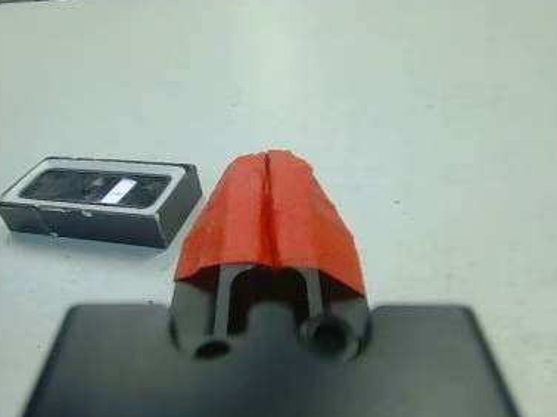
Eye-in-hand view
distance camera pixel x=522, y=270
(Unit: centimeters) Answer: 18.7 cm
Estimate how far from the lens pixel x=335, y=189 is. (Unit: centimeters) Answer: 24.5 cm
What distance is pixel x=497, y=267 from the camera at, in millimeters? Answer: 190 mm
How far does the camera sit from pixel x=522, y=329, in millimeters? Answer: 166 mm
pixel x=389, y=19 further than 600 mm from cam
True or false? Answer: false
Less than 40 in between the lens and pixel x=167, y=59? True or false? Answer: true
